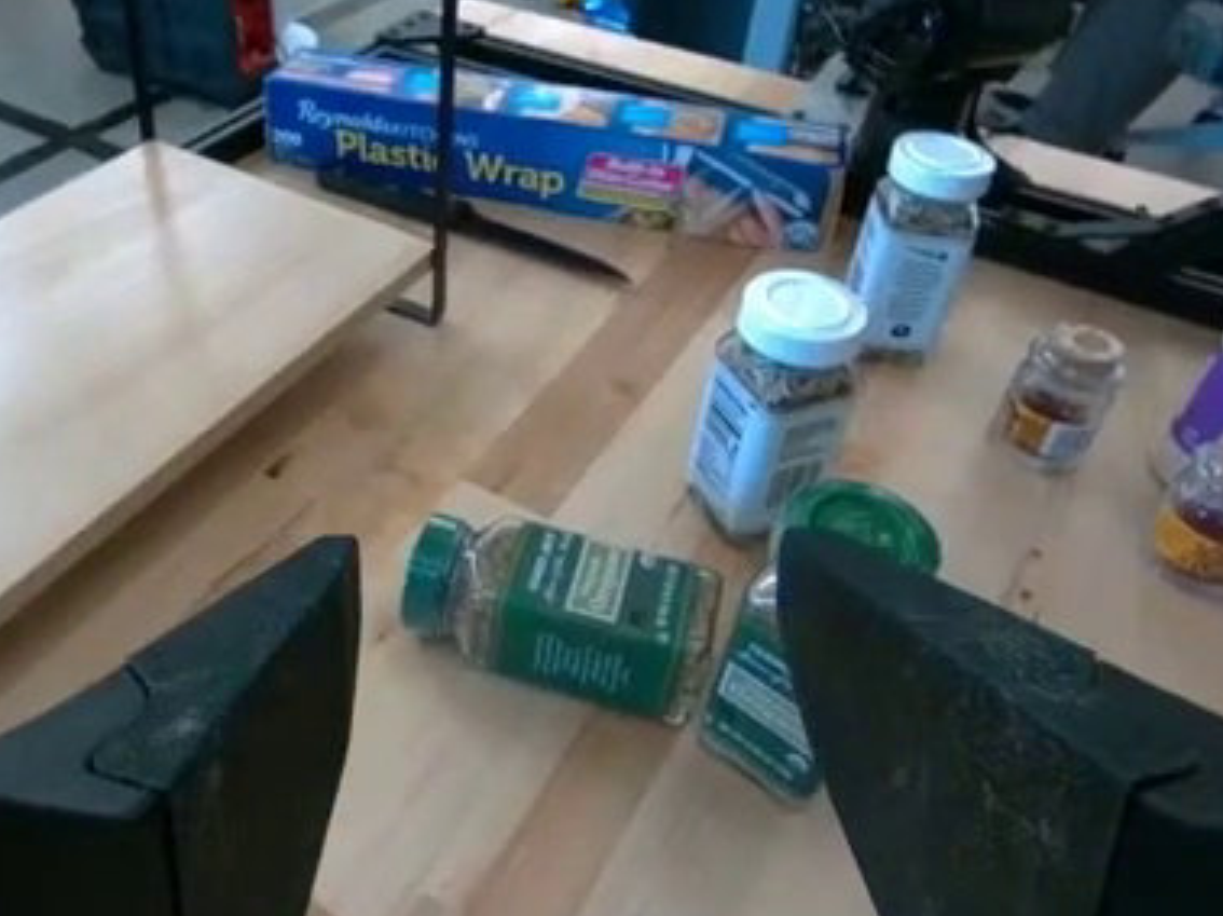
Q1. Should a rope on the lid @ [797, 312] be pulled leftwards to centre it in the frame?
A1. yes

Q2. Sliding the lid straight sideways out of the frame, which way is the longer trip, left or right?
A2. left

